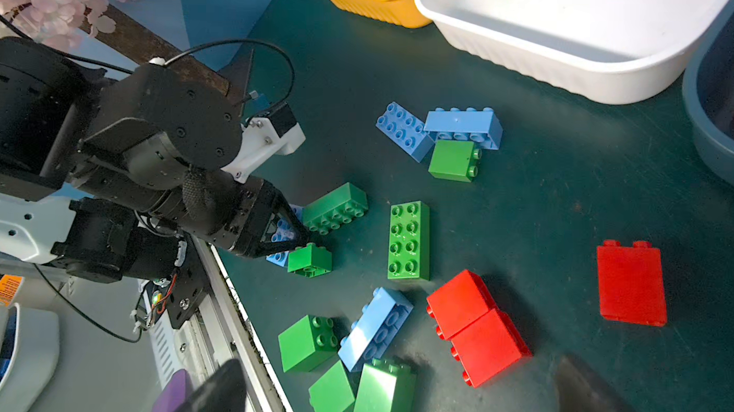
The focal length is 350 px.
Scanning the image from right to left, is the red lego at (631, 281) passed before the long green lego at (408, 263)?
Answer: Yes.
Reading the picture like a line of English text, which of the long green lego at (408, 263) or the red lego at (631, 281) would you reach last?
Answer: The red lego.
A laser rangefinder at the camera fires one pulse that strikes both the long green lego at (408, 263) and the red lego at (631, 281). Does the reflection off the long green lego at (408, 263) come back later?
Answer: Yes.
